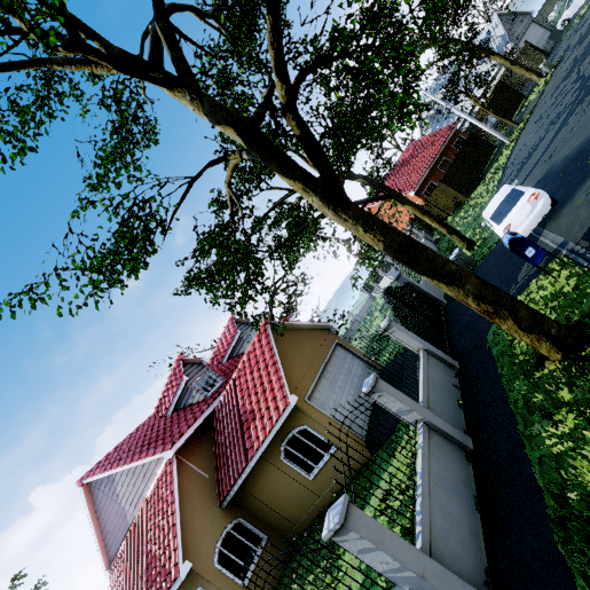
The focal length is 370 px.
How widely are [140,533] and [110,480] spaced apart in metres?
2.80

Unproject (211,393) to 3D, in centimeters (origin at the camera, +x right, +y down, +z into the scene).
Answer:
(-435, 520, 1940)

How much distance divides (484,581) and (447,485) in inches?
56.9

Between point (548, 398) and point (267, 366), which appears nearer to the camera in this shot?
point (548, 398)

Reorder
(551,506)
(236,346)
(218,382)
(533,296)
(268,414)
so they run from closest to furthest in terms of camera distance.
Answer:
1. (551,506)
2. (533,296)
3. (268,414)
4. (218,382)
5. (236,346)

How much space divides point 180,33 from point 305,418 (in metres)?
11.4

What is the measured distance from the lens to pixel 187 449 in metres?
16.2

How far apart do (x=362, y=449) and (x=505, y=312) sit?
26.1 feet

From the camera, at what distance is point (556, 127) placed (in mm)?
16580

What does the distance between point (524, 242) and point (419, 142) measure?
3561 cm

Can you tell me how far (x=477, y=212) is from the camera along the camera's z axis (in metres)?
21.0

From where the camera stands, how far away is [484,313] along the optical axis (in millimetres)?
6433

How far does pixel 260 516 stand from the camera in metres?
14.9

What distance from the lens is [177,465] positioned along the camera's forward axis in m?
15.4

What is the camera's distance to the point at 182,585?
1307cm

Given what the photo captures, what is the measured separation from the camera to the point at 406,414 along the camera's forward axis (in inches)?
295

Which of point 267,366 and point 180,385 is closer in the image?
point 267,366

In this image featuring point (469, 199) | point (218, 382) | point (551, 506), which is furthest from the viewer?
point (469, 199)

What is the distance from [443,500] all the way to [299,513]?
10.1 m

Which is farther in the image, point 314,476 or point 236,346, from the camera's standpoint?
point 236,346

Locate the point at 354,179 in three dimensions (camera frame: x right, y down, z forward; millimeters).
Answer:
(3079, -5887, 18675)

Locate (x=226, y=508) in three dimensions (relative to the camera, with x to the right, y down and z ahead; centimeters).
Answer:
(-275, 864, 1485)

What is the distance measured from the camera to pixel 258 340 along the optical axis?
50.4 ft
